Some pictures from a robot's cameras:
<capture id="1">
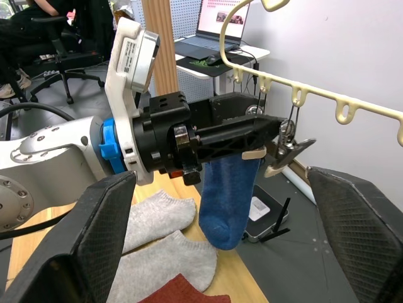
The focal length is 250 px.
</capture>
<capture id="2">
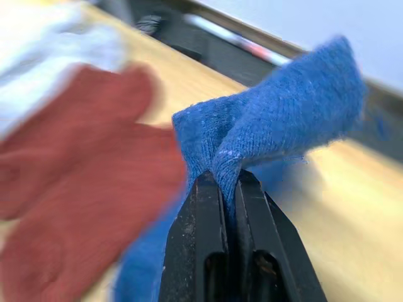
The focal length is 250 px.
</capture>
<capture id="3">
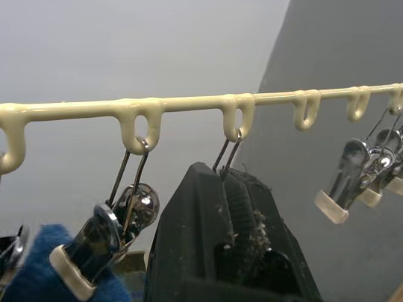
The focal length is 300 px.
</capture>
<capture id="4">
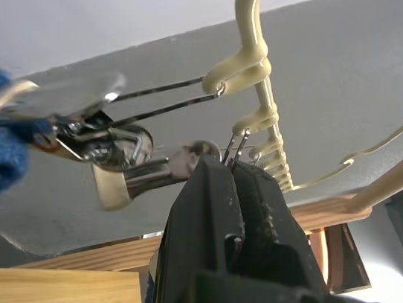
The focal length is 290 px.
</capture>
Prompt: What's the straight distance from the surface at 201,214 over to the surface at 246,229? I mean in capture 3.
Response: 0.012 metres

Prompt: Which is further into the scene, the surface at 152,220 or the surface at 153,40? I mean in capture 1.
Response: the surface at 152,220

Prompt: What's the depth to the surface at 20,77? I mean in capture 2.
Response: 0.243 metres

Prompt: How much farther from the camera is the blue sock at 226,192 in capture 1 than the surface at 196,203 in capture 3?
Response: 0.172 metres

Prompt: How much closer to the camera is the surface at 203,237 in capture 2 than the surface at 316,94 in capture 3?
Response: 0.075 metres

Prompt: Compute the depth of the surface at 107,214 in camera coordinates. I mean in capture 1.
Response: 0.074 metres

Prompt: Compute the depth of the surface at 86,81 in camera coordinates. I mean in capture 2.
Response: 0.237 metres

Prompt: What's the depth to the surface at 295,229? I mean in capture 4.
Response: 0.069 metres

